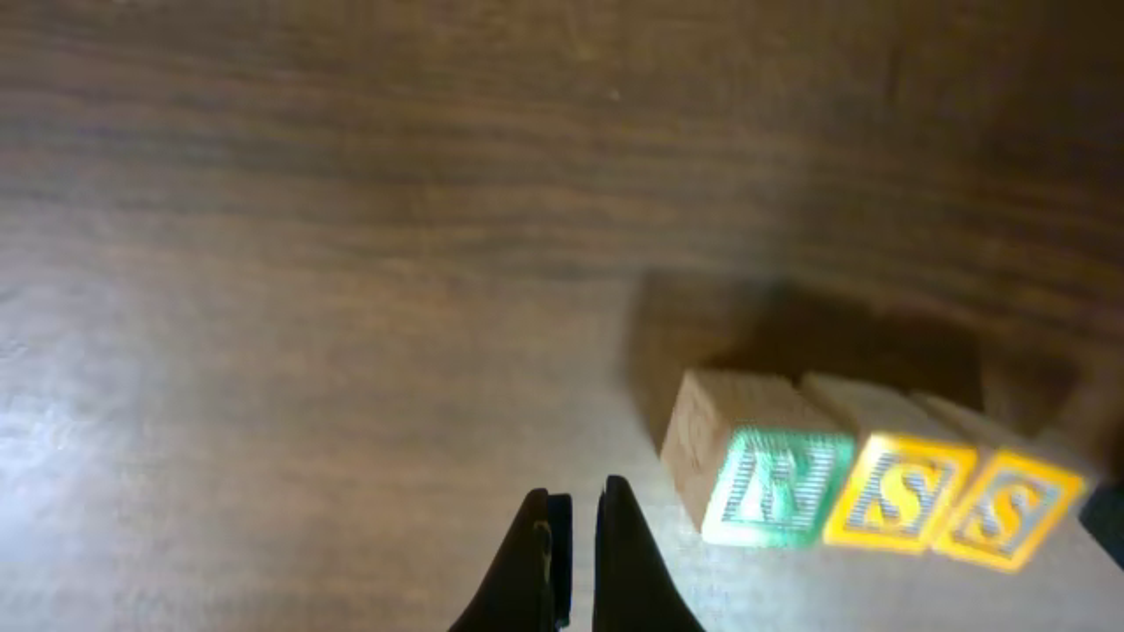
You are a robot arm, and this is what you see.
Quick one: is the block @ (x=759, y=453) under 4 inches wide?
Yes

